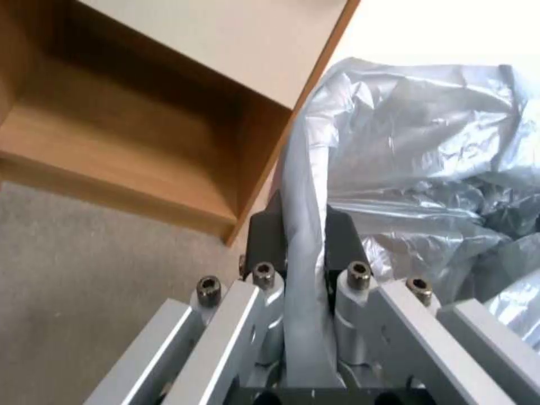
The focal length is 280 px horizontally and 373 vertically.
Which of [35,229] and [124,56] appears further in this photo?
[124,56]

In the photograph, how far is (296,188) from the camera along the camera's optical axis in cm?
11.5

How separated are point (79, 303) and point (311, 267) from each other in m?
0.442

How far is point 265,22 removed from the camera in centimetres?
31.4

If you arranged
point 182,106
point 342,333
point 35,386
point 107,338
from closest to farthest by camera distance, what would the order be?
point 342,333 → point 35,386 → point 107,338 → point 182,106

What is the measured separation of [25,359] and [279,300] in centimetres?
43.1

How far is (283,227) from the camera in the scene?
119 millimetres

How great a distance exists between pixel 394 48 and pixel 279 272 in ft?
2.685

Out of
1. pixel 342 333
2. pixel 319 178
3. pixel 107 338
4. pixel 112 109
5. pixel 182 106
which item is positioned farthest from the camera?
pixel 182 106

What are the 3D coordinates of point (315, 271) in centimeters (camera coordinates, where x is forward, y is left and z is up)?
(9.8, -1.6, -1.8)

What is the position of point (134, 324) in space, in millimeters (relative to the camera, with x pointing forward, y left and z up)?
(434, 215, -145)

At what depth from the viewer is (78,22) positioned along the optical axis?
56.5 centimetres

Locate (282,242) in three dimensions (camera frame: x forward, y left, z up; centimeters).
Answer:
(11.2, -0.5, -1.2)

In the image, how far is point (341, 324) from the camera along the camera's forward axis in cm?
9.0

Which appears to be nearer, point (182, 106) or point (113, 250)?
point (113, 250)

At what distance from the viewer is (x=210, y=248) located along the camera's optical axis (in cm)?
56.4

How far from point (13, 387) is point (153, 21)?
0.374 metres

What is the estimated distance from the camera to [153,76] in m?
0.610

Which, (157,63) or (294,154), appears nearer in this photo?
(294,154)

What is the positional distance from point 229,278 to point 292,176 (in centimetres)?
46.3

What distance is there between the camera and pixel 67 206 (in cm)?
46.1

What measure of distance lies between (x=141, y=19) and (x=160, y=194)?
232 mm

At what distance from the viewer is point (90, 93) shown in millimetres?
504
